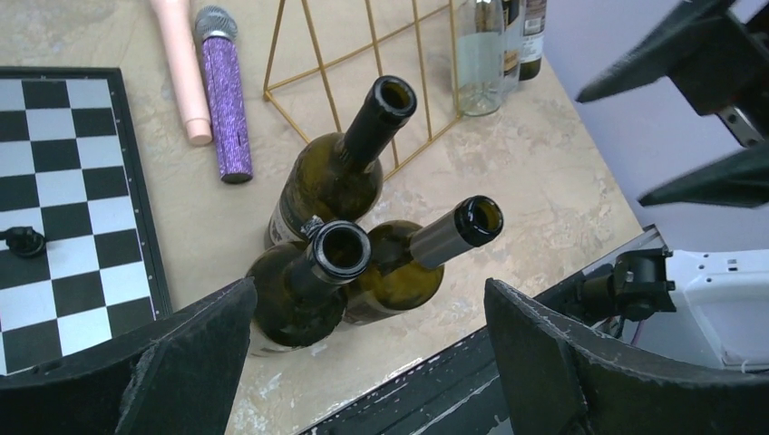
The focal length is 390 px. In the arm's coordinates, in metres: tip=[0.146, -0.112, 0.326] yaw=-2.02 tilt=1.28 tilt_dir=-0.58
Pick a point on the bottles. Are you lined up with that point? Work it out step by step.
Bottles: pixel (303, 290)
Going straight down, the gripper lands at: (300, 326)
Error right in the picture ≈ -0.009 m
Error up in the picture ≈ 0.014 m
Picture right, in the arm's axes = (cos(yaw), sin(yaw)) = (cos(-2.02), sin(-2.02)) = (-0.434, -0.901)
Picture up, in the arm's axes = (-sin(yaw), cos(yaw)) = (0.901, -0.434)
Move = error right × picture right + error up × picture up = -0.009 × (-0.434, -0.901) + 0.014 × (0.901, -0.434) = (0.017, 0.002) m
Goal = tip + move = (0.146, -0.112) + (0.017, 0.002) = (0.163, -0.110) m
Length of the move = √(0.017² + 0.002²) = 0.017 m
Lined up (within 0.02 m)? 0.017 < 0.02, so yes
